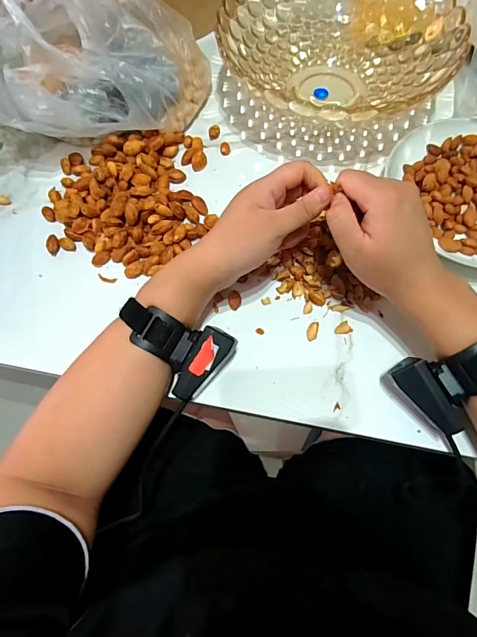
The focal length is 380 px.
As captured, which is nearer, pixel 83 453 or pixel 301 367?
pixel 83 453

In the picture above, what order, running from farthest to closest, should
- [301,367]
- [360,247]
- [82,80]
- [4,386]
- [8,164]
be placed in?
[4,386] > [8,164] > [82,80] > [301,367] > [360,247]

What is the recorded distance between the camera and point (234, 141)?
0.49 meters

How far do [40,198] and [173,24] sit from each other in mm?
280

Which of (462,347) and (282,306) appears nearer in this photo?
(462,347)

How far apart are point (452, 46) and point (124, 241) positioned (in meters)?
0.43

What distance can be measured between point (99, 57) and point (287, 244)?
1.073 feet

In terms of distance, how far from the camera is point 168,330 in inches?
12.74

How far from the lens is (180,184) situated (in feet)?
1.52

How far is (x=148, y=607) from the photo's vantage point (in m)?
0.22

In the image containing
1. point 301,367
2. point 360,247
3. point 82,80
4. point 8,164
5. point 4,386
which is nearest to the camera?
point 360,247

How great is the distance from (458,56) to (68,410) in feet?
1.75

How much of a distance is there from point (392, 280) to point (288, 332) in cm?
11.9

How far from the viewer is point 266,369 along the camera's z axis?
37.9 cm

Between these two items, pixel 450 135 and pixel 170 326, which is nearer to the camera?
pixel 170 326

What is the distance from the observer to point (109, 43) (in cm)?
45.0

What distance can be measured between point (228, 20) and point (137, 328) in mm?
396

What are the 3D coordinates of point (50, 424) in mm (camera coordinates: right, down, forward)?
(-151, 84, 310)

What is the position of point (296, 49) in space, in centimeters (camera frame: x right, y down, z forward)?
(7.7, -35.8, 49.7)

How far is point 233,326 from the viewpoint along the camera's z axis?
0.40 metres

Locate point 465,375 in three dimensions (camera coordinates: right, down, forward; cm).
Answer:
(18.4, 4.6, 30.4)

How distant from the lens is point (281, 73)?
0.51 metres

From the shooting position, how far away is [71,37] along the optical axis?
1.512 feet
